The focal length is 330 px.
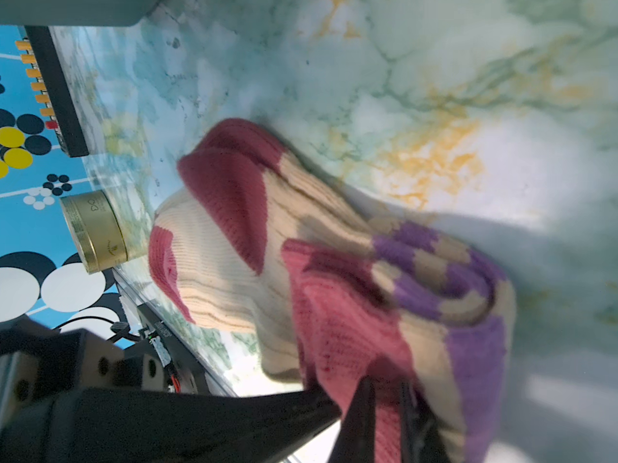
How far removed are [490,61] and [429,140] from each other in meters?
0.021

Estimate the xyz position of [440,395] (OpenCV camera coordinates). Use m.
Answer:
(0.030, 0.034, 0.070)

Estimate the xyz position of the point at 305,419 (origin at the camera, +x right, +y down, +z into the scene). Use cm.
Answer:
(0.1, 6.0, 11.8)

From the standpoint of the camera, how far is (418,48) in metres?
0.068

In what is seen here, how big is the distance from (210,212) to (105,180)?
1.251 feet

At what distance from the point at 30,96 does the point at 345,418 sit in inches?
27.25

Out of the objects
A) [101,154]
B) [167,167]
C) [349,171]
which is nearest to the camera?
[349,171]

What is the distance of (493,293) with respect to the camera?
0.065m

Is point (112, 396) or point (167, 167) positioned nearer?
point (112, 396)

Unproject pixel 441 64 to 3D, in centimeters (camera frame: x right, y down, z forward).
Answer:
(2.9, -3.5, 6.5)

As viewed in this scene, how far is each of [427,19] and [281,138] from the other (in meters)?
0.070

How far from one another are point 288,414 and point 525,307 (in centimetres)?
8.6

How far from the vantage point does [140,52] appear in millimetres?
219

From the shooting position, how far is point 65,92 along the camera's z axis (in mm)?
462

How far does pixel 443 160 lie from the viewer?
0.072 meters

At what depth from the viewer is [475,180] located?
0.218 feet

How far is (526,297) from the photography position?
64 mm

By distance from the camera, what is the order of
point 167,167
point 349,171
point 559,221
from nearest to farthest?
point 559,221
point 349,171
point 167,167

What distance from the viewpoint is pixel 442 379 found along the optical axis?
0.068m

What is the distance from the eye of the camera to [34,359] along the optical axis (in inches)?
5.16

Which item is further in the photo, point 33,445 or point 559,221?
point 33,445

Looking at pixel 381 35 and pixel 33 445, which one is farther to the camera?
pixel 33 445
